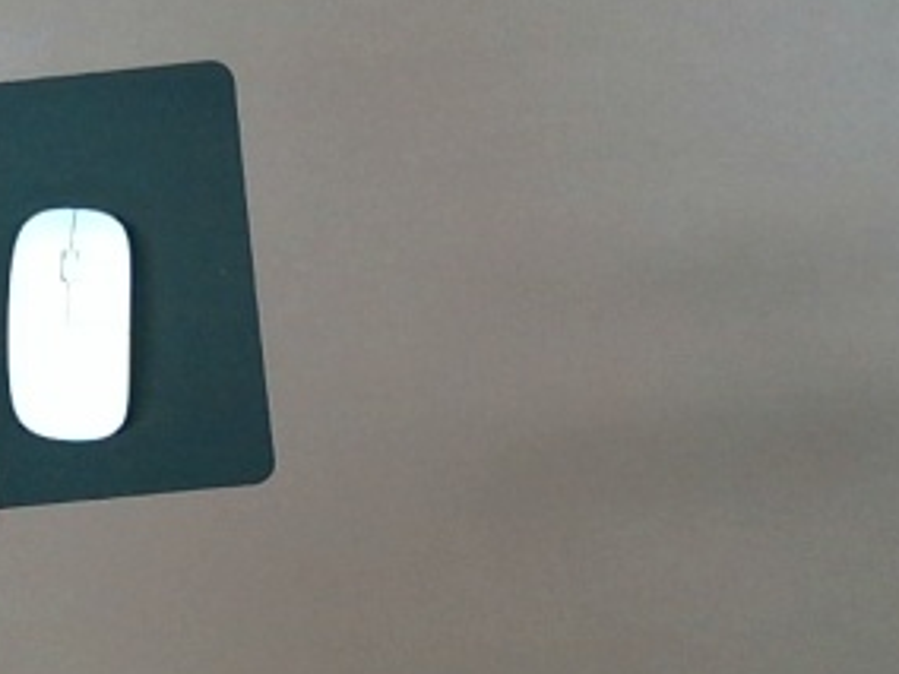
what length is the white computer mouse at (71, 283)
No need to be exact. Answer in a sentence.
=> The estimate for the length of the white computer mouse at (71, 283) is 112 mm.
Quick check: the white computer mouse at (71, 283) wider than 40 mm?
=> yes
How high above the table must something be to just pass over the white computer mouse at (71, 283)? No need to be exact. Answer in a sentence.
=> Measured up from the table, the highest point of the white computer mouse at (71, 283) is at 19 mm.
